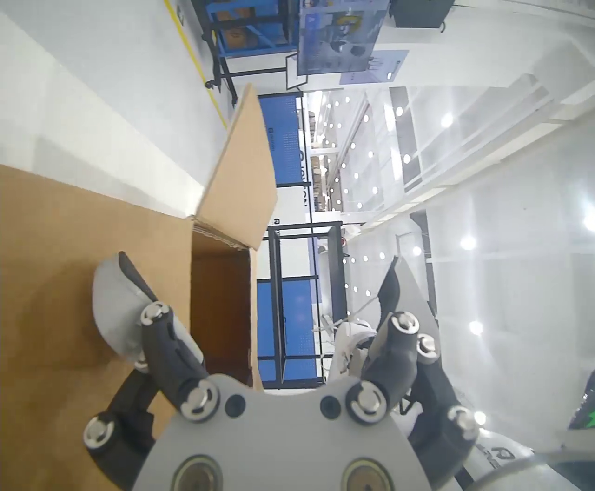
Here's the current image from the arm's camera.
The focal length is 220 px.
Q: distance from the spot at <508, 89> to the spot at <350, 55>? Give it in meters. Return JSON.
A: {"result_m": 3.277}
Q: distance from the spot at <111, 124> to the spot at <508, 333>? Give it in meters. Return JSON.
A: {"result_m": 5.369}
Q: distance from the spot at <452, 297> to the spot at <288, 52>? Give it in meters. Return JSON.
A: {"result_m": 5.172}
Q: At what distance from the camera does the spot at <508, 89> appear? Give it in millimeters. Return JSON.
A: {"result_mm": 3302}
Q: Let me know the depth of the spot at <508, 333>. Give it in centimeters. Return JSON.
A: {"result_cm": 348.6}
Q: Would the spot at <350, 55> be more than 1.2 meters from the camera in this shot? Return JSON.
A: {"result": true}
